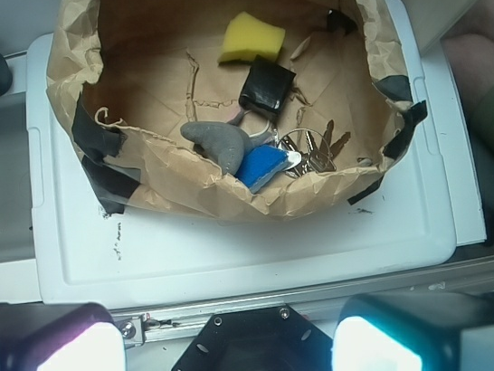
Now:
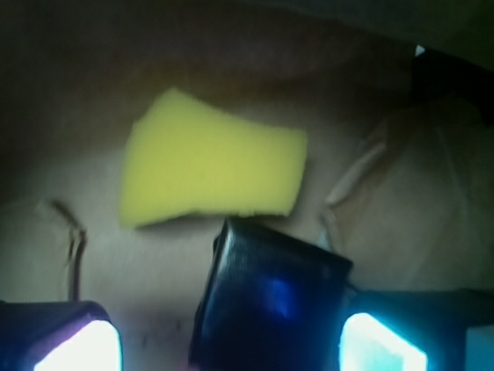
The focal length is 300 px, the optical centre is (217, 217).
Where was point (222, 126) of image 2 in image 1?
[258, 24]
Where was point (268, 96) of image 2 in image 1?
[274, 23]
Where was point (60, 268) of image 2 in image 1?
[187, 76]
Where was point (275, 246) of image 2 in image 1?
[271, 64]
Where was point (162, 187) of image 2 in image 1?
[237, 40]
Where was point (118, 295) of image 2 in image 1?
[209, 88]
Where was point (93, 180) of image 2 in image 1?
[204, 46]
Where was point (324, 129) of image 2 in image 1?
[293, 38]
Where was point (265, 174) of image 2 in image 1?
[270, 40]
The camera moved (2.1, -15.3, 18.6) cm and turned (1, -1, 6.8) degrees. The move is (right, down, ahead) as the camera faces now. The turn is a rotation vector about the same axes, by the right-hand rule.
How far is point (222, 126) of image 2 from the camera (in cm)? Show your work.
Match in image 1: (258, 24)
Lens distortion: too large to triangulate
Estimated depth ≈ 8.7 cm
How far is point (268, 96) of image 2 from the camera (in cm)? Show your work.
Match in image 1: (274, 23)
Lens distortion: too large to triangulate
Estimated depth ≈ 11.3 cm
